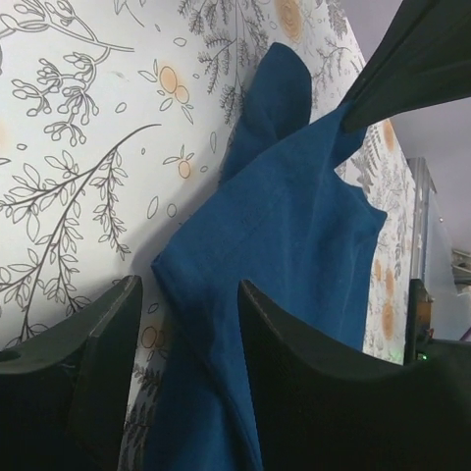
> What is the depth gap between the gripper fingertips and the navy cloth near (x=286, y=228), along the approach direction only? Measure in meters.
0.047
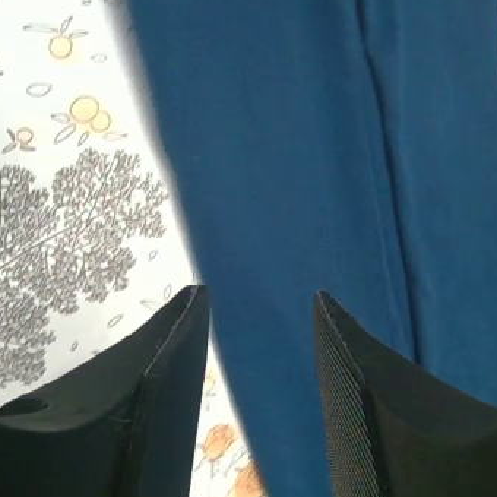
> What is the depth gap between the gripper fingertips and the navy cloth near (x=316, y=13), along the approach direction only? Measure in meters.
0.159
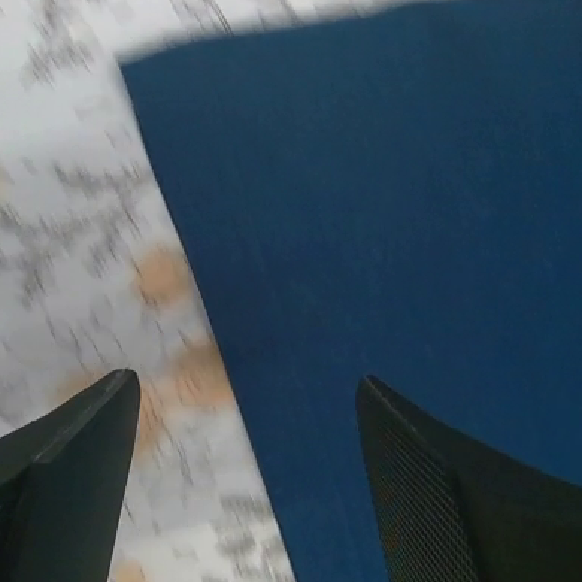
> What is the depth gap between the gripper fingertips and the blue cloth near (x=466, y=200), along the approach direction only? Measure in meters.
0.077
